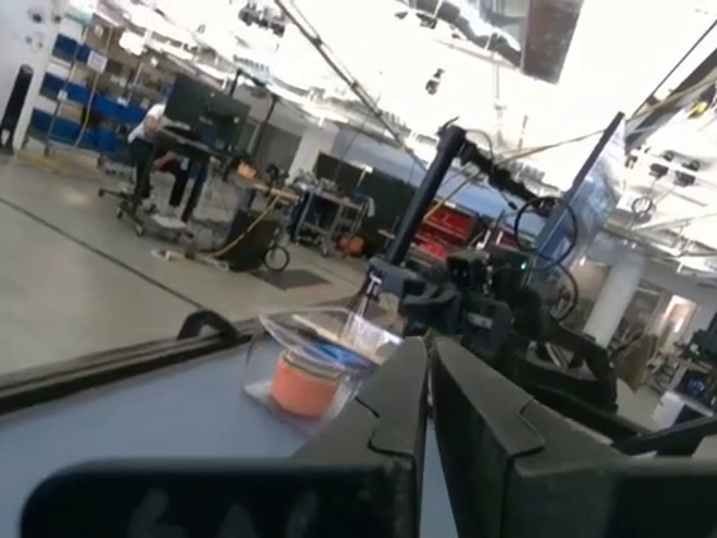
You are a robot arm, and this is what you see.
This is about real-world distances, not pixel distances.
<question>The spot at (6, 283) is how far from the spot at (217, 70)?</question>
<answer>Estimated: 3.5 m.</answer>
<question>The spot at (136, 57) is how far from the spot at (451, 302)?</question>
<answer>Estimated: 5.5 m.</answer>
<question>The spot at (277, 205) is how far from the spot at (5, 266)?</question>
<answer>Estimated: 2.3 m.</answer>
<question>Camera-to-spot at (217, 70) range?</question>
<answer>5.3 m from the camera.</answer>
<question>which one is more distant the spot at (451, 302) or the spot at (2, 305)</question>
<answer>the spot at (2, 305)</answer>
